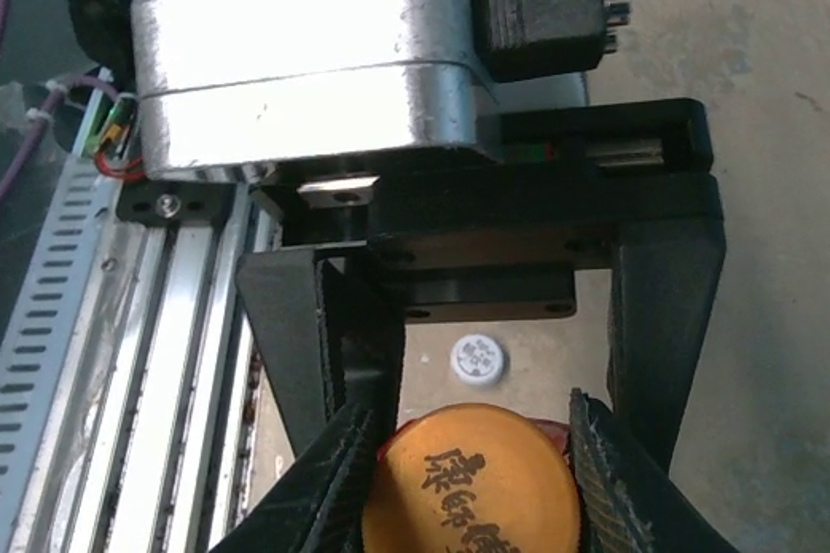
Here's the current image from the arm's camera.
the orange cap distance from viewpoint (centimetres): 8
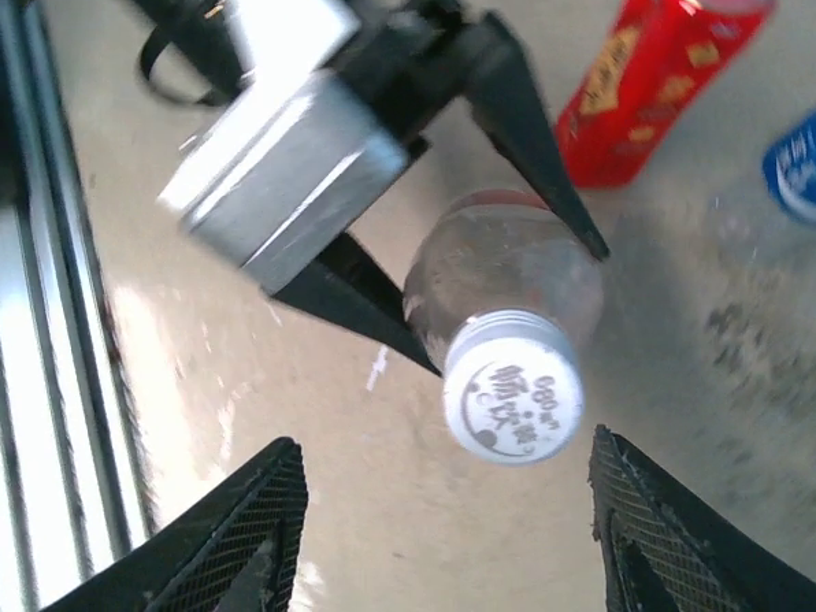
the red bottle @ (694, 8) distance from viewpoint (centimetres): 24
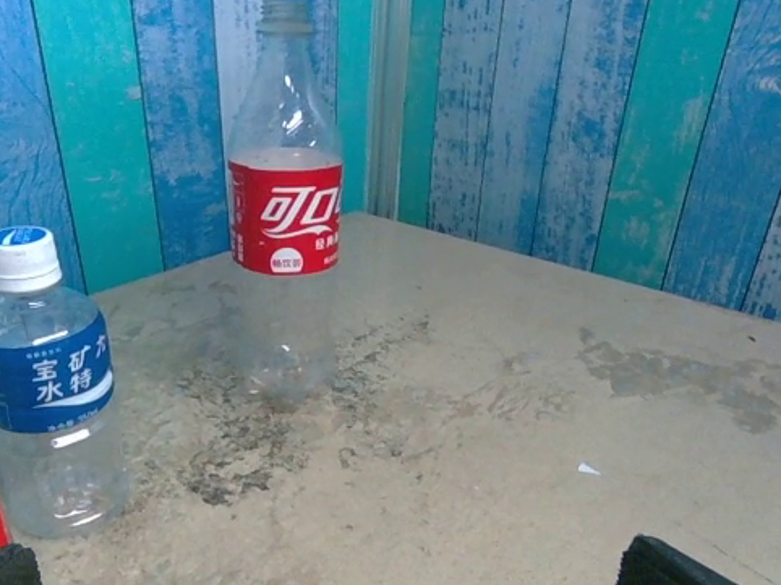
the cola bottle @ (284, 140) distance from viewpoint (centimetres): 36
